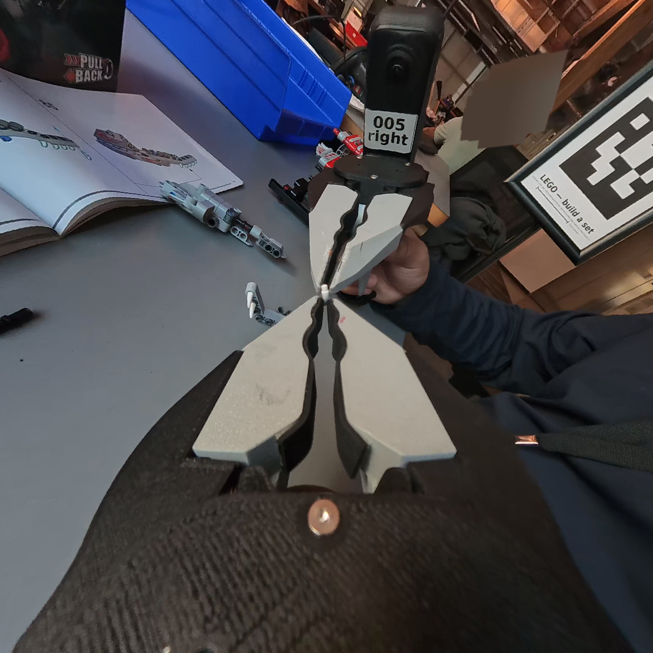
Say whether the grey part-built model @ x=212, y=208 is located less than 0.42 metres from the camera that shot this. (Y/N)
Y.
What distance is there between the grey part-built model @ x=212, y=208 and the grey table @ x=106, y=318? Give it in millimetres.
112 millimetres.
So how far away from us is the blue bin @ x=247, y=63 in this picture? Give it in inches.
13.4 inches.
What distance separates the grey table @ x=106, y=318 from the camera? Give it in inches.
5.7 inches.
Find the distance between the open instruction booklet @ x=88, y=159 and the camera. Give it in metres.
0.175 metres.
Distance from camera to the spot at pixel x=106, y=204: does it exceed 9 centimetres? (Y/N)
Y.
